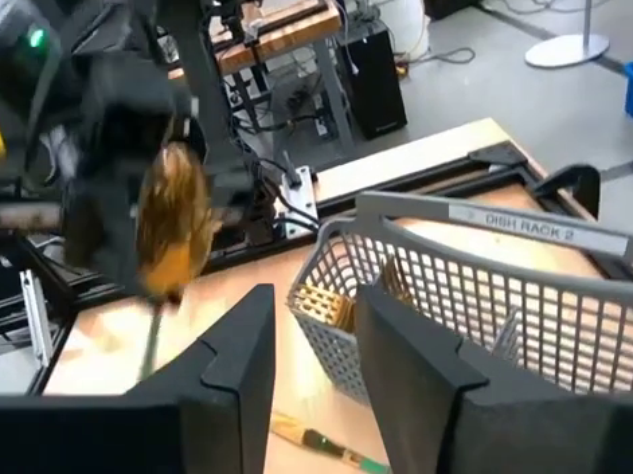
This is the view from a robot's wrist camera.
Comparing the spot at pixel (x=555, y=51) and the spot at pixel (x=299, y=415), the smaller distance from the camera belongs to the spot at pixel (x=299, y=415).
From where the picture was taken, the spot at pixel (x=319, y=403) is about 46.0 centimetres away.
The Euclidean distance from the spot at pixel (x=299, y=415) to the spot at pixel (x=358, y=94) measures 208.9 centimetres.
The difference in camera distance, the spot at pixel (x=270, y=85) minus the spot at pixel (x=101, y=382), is 246.1 centimetres.
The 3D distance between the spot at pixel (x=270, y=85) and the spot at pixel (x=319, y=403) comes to 287.6 centimetres.
